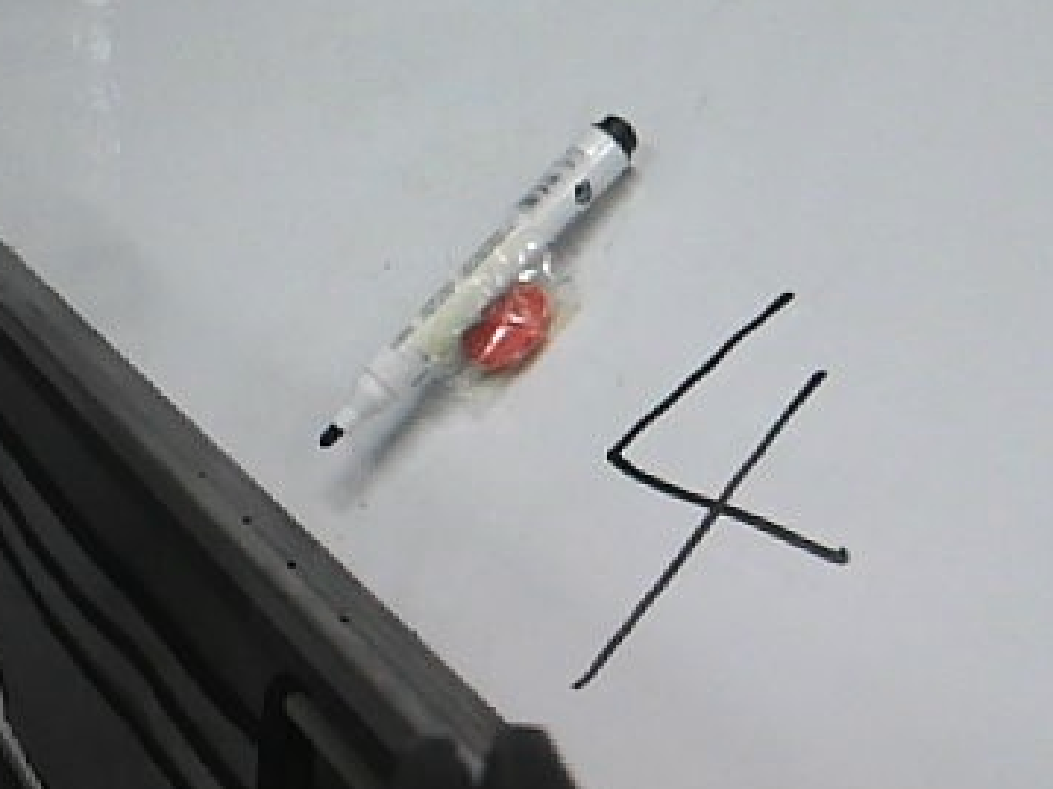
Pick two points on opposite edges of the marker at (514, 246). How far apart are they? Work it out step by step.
True span ~ 12.9 cm
Edge pixels: (330, 445), (628, 125)
Span in the image = sqrt((628 - 330)**2 + (445 - 125)**2) = 437 px
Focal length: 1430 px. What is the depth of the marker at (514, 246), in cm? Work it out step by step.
Distance = focal length * true span / span in the image = 1430 * 12.9 / 437 = 42.2 cm
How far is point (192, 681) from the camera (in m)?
0.61
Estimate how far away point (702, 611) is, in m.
0.35
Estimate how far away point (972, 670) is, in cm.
30.5
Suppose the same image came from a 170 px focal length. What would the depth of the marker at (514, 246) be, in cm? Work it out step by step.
Distance = focal length * true span / span in the image = 170 * 12.9 / 437 = 5.0 cm
